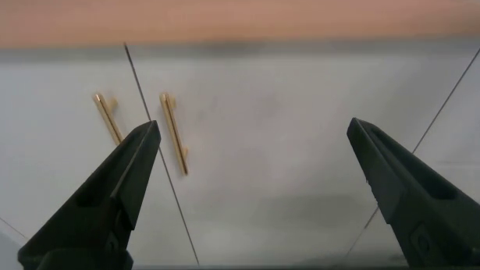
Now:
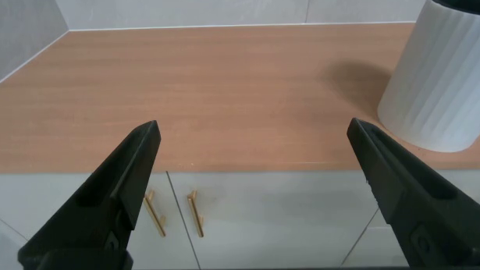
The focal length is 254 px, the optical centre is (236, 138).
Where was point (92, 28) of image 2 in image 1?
out of view
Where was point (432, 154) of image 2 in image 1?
out of view
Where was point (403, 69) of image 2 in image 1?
out of view
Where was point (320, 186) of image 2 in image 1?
[359, 72]
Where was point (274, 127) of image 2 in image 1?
out of view
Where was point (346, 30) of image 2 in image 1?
out of view
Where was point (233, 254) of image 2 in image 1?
[231, 215]
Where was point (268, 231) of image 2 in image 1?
[277, 171]
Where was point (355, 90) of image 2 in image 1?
out of view
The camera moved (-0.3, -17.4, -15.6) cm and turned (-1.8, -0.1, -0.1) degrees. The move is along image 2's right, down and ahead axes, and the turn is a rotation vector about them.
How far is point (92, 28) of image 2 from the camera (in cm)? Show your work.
Same point in image 1: out of view, so can't triangulate
Estimated depth ≈ 83.0 cm
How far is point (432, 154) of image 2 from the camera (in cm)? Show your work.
Same point in image 1: out of view, so can't triangulate
Estimated depth ≈ 40.1 cm
